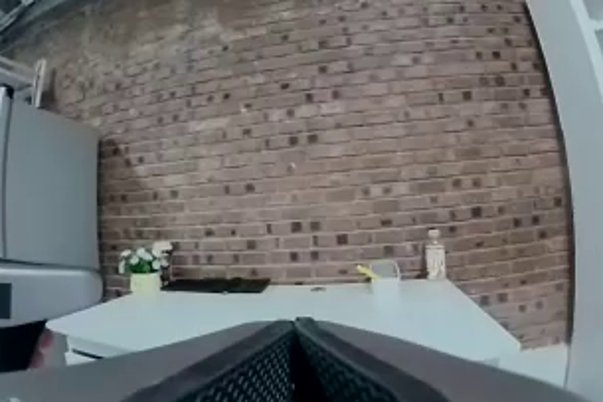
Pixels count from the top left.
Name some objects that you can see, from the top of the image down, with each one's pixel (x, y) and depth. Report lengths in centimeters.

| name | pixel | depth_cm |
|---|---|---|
| clear plastic bottle | [435, 266] | 95.2 |
| potted plant | [143, 268] | 105.9 |

